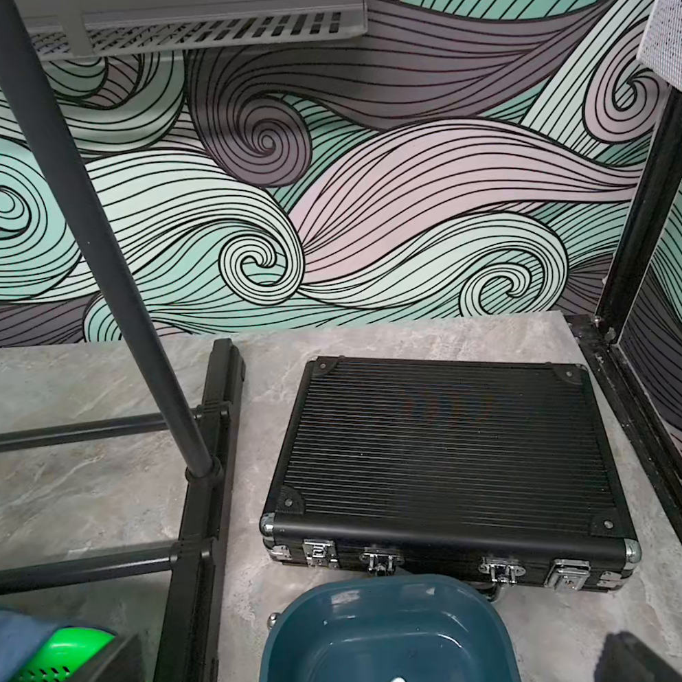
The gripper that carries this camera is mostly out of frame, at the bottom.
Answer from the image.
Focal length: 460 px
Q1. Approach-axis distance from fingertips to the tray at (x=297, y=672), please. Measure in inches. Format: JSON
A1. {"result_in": 6.2}

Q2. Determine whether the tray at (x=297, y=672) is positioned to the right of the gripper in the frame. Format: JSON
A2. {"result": false}

